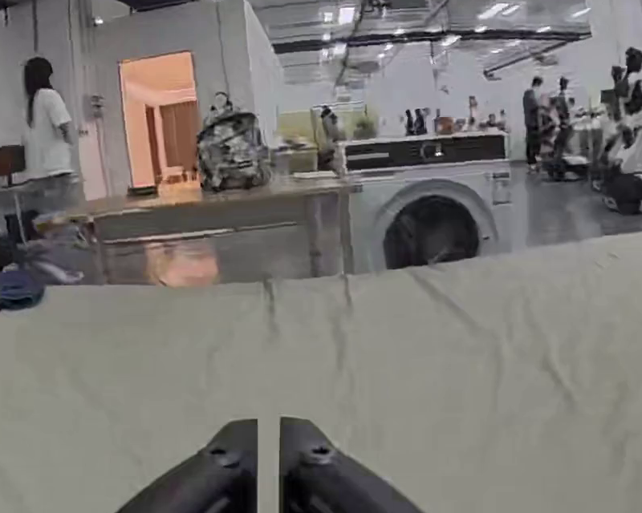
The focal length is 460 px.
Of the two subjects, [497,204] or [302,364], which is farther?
[497,204]

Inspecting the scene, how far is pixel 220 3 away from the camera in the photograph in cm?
581.2

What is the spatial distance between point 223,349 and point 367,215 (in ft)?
3.15

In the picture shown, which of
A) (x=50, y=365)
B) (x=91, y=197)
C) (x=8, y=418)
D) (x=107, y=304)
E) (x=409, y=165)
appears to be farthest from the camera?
(x=91, y=197)

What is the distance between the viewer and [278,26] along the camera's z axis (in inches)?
305.28

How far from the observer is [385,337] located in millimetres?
686

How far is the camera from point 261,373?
60.0 centimetres

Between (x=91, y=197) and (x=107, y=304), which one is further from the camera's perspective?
(x=91, y=197)

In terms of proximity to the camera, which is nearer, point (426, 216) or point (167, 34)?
point (426, 216)

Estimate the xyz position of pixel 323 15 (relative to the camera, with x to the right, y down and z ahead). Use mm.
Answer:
(133, -4418, 7649)

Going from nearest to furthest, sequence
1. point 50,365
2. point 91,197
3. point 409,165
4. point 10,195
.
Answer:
point 50,365
point 409,165
point 10,195
point 91,197

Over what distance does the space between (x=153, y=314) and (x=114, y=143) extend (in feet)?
20.48

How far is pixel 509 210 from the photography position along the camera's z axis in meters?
1.55

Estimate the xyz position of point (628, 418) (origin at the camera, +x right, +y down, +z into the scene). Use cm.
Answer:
(33.1, 17.6, 40.4)

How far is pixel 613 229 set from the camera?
349.7 centimetres

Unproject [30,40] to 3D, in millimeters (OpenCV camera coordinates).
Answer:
(-4021, -3020, 5016)

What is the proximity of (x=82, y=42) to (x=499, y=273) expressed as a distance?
21.702 ft

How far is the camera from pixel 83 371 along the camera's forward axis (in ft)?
1.95

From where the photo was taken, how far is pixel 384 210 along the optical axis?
153.8 cm

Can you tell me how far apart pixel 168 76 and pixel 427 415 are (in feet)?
22.70

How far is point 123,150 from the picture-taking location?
6.20 metres

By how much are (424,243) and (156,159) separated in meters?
6.03

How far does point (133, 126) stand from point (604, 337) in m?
6.93
